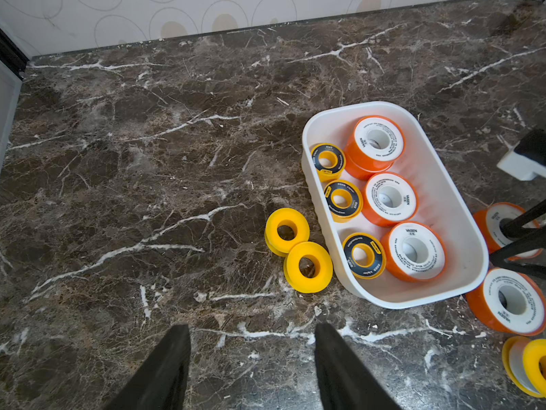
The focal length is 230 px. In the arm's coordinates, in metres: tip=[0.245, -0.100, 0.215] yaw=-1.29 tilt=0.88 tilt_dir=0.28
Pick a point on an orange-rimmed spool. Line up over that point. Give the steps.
Orange-rimmed spool: at (492, 216)
Spot straight below the gripper: (250, 318)
Error right in the picture ~ 0.328 m
Error up in the picture ~ 0.115 m
Picture right, in the arm's axes = (cos(yaw), sin(yaw)) = (cos(-1.29), sin(-1.29)) = (0.277, -0.961)
Picture up, in the arm's axes = (-sin(yaw), cos(yaw)) = (0.961, 0.277)
Move = error right * picture right + error up * picture up = 0.328 * (0.277, -0.961) + 0.115 * (0.961, 0.277) = (0.201, -0.283) m
Target = tip + move = (0.245, -0.100) + (0.201, -0.283) = (0.446, -0.383) m
Distance to move = sqrt(0.201**2 + (-0.283)**2) = 0.347 m
Lined up already (within 0.02 m)? 0.347 >= 0.02, so no
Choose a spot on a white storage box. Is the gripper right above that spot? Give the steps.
White storage box: at (439, 167)
Spot straight below the gripper: (250, 318)
Error right in the picture ~ 0.239 m
Error up in the picture ~ 0.161 m
Picture right, in the arm's axes = (cos(yaw), sin(yaw)) = (cos(-1.29), sin(-1.29)) = (0.277, -0.961)
Picture up, in the arm's axes = (-sin(yaw), cos(yaw)) = (0.961, 0.277)
Move = error right * picture right + error up * picture up = 0.239 * (0.277, -0.961) + 0.161 * (0.961, 0.277) = (0.221, -0.185) m
Target = tip + move = (0.245, -0.100) + (0.221, -0.185) = (0.466, -0.285) m
Distance to move = sqrt(0.221**2 + (-0.185)**2) = 0.288 m
Lined up (within 0.02 m)? 0.288 >= 0.02, so no
